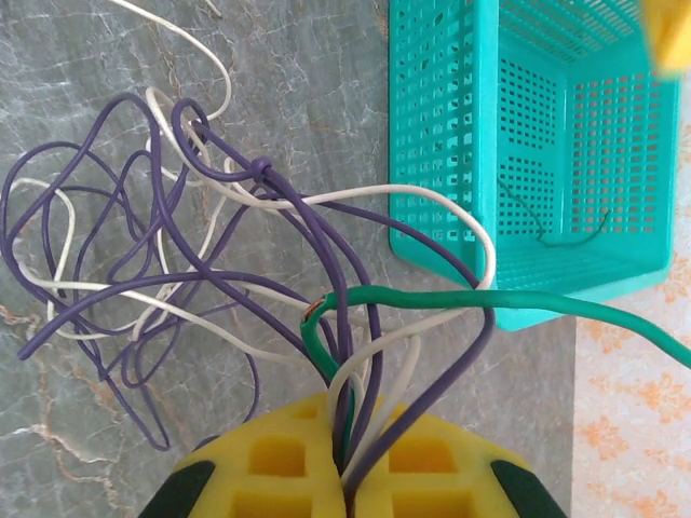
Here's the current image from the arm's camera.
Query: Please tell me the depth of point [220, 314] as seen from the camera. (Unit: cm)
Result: 23.3 cm
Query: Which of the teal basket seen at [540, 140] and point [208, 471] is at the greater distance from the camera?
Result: the teal basket seen at [540, 140]
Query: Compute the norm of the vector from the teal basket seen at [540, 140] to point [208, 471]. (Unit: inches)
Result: 18.6 in
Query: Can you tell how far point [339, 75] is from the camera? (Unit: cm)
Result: 27.6 cm
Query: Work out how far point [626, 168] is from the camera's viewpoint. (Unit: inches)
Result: 17.5 in
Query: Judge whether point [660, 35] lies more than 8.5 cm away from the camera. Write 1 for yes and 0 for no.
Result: 1
